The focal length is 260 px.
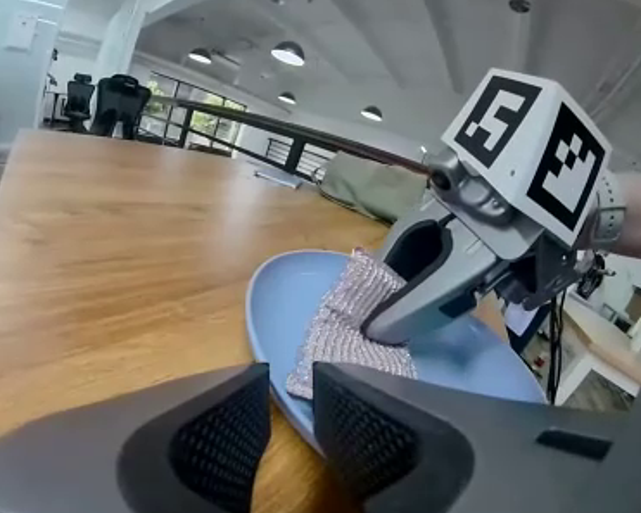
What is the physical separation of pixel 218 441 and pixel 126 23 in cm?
428.9

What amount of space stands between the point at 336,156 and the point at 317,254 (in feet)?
2.341

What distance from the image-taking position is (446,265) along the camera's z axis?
159mm

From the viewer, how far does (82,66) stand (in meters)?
2.596

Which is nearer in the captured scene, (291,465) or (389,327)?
(291,465)

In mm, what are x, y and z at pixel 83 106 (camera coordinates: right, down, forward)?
(-3732, -2350, 2750)

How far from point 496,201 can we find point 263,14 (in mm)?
5349

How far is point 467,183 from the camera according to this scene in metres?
0.155

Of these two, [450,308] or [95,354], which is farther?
[450,308]

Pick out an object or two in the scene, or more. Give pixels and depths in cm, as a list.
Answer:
- scrubber (344, 318): 17.7 cm

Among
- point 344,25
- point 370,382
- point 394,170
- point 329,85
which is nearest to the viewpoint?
point 370,382

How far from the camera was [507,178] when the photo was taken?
0.363 feet

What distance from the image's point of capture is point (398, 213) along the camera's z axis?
0.755m

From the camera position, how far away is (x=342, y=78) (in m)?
5.057

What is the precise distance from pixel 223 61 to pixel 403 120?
417.2 cm

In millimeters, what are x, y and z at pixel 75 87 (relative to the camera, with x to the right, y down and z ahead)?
(-3800, -2607, 2524)

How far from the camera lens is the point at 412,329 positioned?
17.0 cm

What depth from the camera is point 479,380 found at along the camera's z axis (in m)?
0.195
